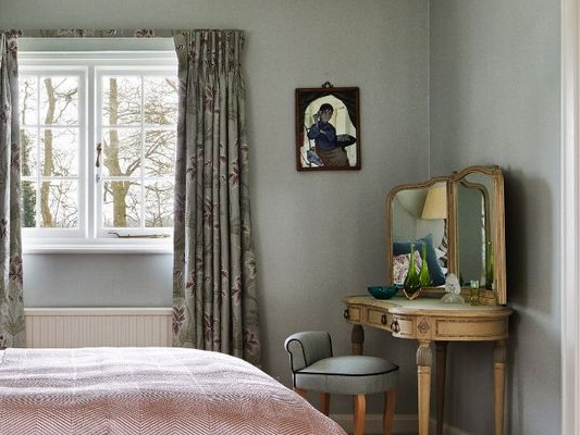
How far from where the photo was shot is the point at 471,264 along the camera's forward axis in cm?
466

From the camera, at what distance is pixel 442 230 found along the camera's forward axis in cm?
494

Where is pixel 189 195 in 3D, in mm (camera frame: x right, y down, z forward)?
(-541, -121, 5096)

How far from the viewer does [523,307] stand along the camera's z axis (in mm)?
4396

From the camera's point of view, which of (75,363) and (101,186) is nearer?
(75,363)

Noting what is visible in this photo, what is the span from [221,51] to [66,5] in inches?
34.8

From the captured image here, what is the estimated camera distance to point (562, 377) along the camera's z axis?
4018 millimetres

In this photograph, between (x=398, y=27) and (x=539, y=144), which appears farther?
(x=398, y=27)

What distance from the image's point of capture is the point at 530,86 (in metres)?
4.35

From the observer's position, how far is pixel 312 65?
5.41 meters

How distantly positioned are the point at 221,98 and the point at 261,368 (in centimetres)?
149

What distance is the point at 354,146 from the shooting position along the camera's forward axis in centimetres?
541

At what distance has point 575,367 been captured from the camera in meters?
3.95

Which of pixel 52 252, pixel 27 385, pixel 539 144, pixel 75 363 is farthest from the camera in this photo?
pixel 52 252

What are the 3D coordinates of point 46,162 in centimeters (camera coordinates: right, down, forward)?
(-137, -32, 521)

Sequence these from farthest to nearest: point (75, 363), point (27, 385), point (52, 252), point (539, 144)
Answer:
1. point (52, 252)
2. point (539, 144)
3. point (75, 363)
4. point (27, 385)

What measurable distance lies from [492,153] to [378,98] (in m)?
0.96

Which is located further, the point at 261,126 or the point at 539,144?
the point at 261,126

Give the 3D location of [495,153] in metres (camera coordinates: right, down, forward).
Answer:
(0.94, -0.29, 4.68)

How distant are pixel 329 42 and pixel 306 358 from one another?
1.93 m

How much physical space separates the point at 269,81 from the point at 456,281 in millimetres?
1537

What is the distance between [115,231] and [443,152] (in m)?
1.83

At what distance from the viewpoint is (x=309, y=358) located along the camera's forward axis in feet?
14.5
